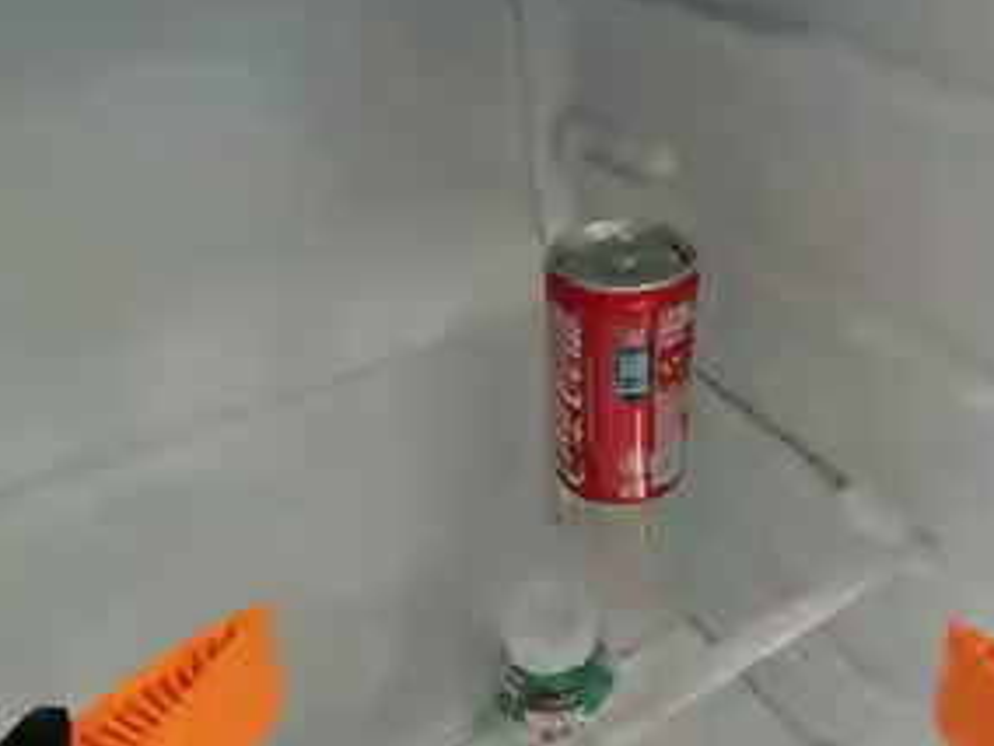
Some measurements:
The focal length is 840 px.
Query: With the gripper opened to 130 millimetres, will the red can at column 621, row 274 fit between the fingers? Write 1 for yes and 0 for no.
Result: 1
